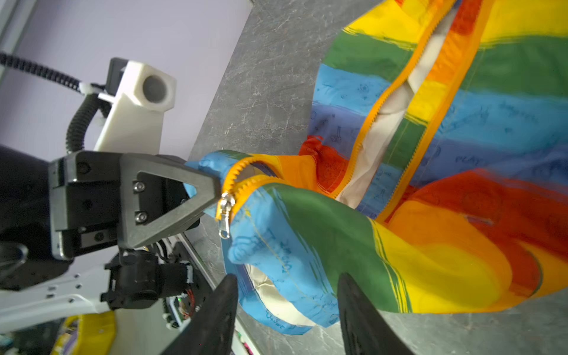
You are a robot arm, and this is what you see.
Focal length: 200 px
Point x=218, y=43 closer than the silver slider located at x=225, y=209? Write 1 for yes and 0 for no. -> 0
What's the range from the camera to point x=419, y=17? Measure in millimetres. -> Roughly 233 mm from the viewpoint.
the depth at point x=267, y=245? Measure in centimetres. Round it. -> I'd estimate 12 cm.
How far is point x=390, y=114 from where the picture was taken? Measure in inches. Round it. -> It's roughly 9 in from the lens.
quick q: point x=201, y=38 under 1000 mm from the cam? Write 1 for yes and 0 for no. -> 1
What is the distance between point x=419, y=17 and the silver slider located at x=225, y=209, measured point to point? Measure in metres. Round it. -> roughly 0.29 m
